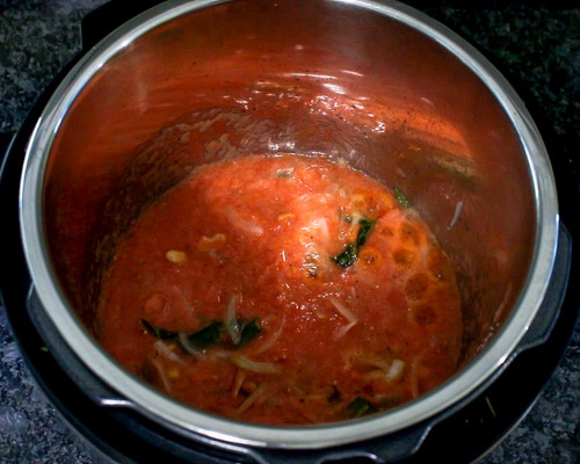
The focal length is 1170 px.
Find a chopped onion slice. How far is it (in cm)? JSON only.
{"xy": [254, 364], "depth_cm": 69.2}
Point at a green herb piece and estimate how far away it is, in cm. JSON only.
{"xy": [207, 334], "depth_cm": 70.2}
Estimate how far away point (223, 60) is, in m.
0.72
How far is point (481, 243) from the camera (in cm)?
70.8
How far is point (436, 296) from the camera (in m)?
0.73
